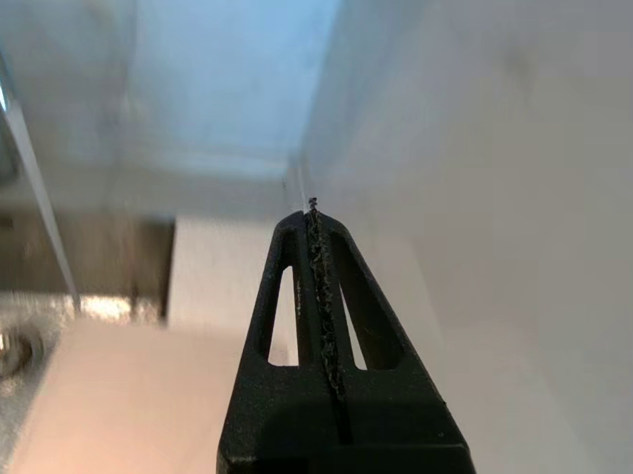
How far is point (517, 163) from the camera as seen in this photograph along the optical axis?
0.714ft

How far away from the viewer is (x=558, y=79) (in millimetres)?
200

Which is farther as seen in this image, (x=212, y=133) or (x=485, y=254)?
(x=212, y=133)

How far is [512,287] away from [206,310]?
405mm

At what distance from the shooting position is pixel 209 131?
661mm

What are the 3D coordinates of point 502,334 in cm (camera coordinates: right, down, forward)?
(8.3, 4.4, 21.8)

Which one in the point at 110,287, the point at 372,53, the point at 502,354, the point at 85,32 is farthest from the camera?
the point at 110,287

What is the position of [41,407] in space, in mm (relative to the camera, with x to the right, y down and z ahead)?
(-272, 169, 424)

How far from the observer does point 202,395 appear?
0.472 metres

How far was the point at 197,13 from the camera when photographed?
21.08 inches

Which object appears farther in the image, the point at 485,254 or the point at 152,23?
the point at 152,23

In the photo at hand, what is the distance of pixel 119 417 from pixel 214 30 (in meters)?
0.453

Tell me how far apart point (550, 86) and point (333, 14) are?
16.21 inches

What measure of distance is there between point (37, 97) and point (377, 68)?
1.559 feet

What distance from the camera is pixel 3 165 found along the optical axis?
0.561m

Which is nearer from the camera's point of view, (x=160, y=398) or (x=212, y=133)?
(x=160, y=398)

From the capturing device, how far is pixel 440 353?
264 millimetres

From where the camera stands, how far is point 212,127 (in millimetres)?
657

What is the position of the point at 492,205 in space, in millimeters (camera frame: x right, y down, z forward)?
(84, -15, 233)

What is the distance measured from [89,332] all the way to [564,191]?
46.7 centimetres

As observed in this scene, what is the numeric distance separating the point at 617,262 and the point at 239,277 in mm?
463

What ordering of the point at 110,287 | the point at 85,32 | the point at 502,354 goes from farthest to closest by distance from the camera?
1. the point at 110,287
2. the point at 85,32
3. the point at 502,354

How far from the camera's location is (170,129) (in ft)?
2.131
